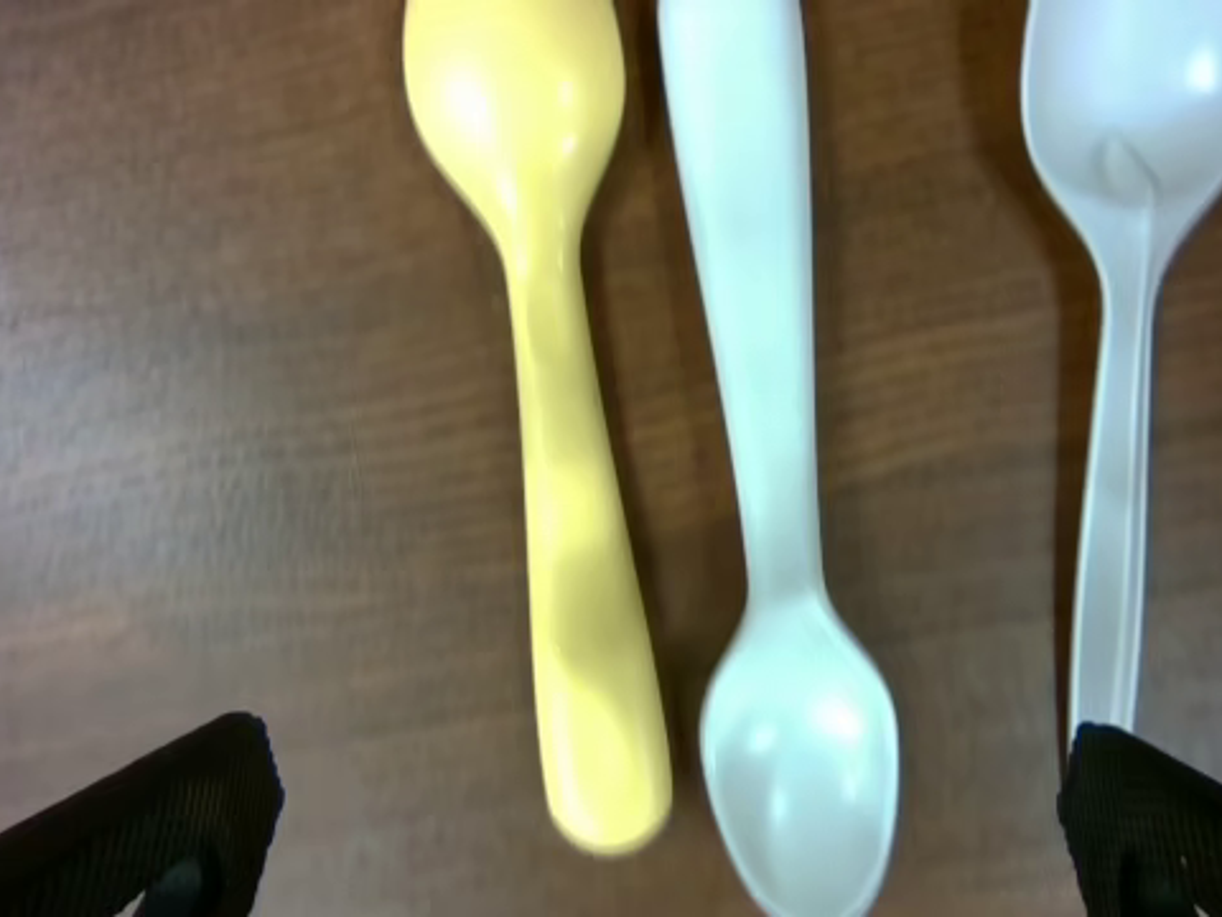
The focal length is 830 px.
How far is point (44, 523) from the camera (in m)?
0.144
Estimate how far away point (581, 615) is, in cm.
13.7
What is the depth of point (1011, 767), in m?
0.147
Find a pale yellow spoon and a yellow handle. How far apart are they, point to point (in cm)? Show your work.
Pale yellow spoon: pixel (512, 62), depth: about 12.2 cm
Yellow handle: pixel (604, 742), depth: about 13.9 cm
Difference across the image: about 10.8 cm
Depth difference = 13.9 - 12.2 = 1.7 cm
Straight-line distance = sqrt(difference across the image^2 + depth difference^2) = sqrt(10.8^2 + 1.7^2) = 10.9 cm
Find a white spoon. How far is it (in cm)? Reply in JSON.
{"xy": [1146, 77], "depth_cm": 12.1}
